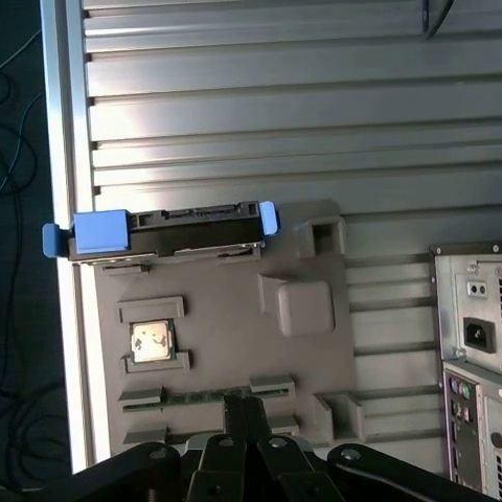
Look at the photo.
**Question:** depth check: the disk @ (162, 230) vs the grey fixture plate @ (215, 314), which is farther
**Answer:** The grey fixture plate

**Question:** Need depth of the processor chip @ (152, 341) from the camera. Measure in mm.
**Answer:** 351 millimeters

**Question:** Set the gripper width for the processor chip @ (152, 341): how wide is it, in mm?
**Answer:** 34 millimeters

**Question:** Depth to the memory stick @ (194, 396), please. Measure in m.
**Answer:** 0.349 meters

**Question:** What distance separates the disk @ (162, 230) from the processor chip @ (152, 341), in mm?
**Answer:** 165 millimeters

